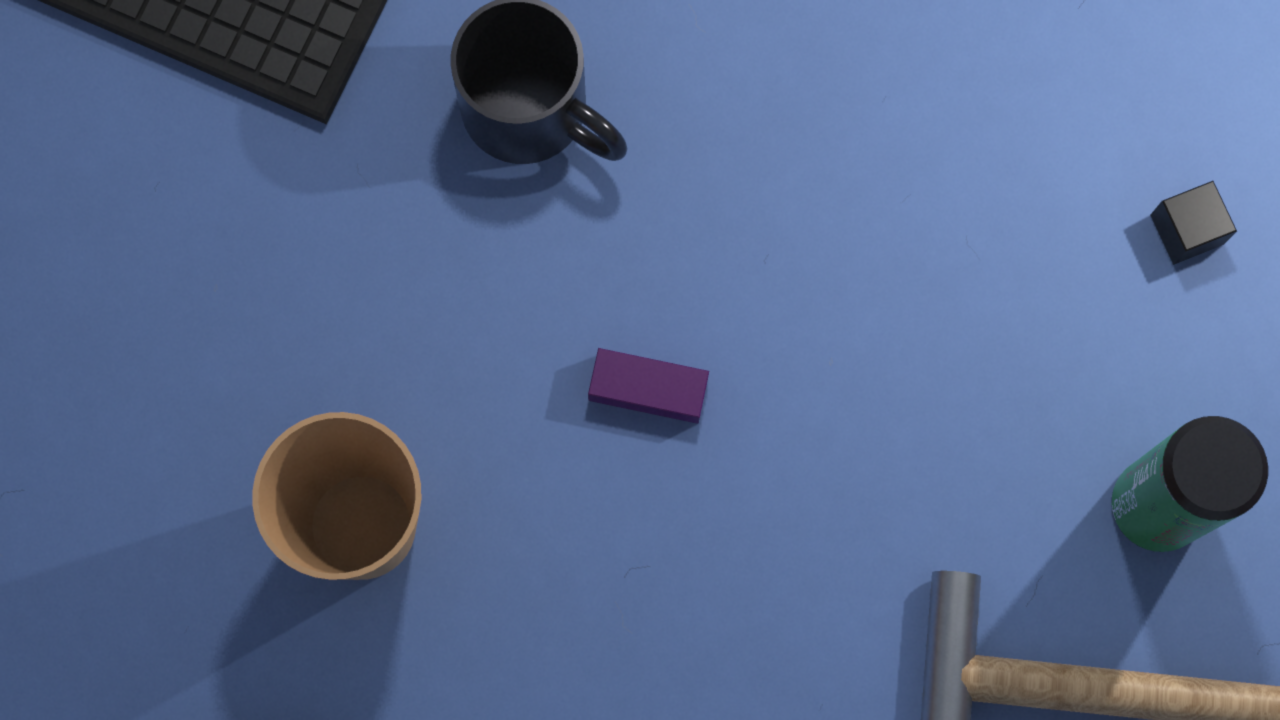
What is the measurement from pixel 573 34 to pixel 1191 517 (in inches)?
16.38

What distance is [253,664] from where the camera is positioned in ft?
4.179

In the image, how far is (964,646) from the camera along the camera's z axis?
1.253 meters

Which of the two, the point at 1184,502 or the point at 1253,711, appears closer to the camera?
the point at 1184,502

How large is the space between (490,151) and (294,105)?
0.115 meters

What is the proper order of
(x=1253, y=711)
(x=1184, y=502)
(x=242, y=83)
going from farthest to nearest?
(x=242, y=83), (x=1253, y=711), (x=1184, y=502)

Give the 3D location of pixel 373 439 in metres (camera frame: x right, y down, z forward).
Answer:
(-0.138, 0.041, 1.211)

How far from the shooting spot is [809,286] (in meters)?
1.319

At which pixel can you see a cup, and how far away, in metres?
(338, 497), 1.289 metres

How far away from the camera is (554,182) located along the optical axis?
133.1cm

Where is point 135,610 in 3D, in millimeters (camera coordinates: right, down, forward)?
(-277, 137, 1279)

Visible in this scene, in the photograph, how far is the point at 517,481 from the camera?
4.249 ft

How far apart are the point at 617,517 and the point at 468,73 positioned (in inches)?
10.50

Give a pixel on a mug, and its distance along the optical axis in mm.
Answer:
(526, 80), 1339 mm

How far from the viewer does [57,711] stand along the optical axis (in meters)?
1.268

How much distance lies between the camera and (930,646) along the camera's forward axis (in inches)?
49.54

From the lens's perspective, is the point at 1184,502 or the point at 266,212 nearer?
the point at 1184,502

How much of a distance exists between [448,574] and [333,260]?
19.1 cm

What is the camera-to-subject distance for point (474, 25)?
4.196 ft
